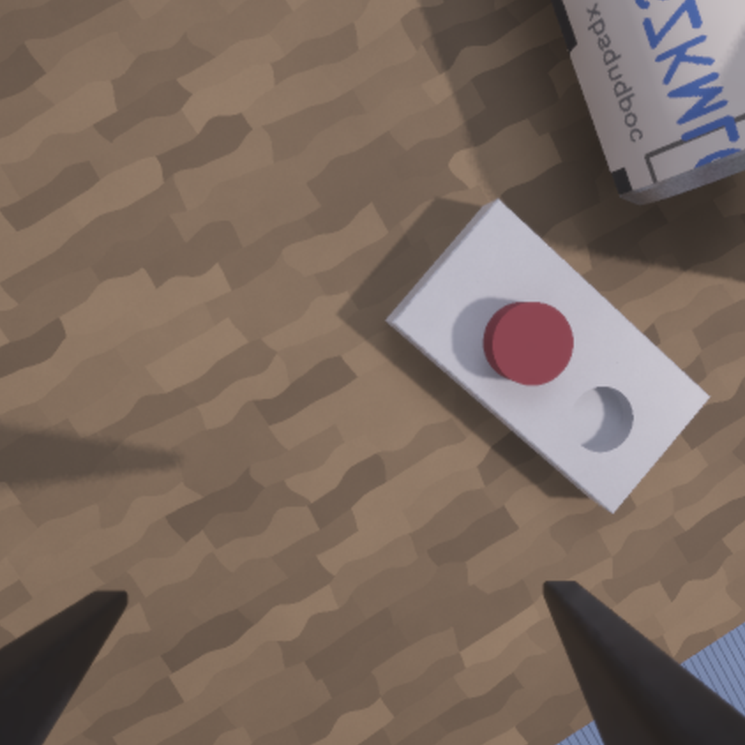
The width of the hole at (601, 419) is 2.0 cm.
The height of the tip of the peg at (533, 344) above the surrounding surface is 1.0 cm.
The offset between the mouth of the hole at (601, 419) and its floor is 0.7 cm.
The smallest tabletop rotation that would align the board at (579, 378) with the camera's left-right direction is 41°.
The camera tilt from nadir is 9°.
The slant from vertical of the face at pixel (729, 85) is 74°.
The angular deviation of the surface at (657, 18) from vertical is 51°.
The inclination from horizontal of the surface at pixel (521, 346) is 0°.
